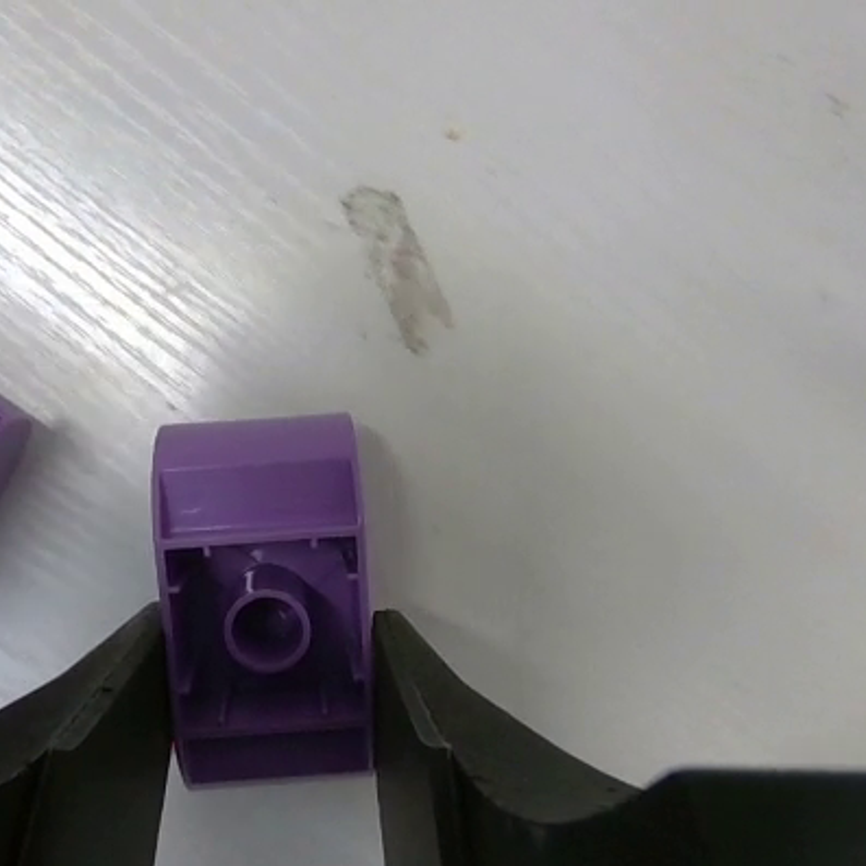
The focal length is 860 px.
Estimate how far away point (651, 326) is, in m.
0.155
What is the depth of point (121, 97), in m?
0.146
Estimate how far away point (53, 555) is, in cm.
15.8
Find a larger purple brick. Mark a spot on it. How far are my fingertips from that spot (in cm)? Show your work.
Where the fingertips would meet: at (273, 627), depth ≈ 14.9 cm
Larger purple brick: at (256, 500), depth ≈ 13.3 cm
Forward = object depth − fingertip depth = 13.3 − 14.9 = -1.6 cm
Right of the fingertips ≈ -0.2 cm
Down from the fingertips ≈ -2.2 cm
Distance = √(forward² + right² + down²) = √((-1.6)² + (-0.2)² + (-2.2)²) = 2.7 cm
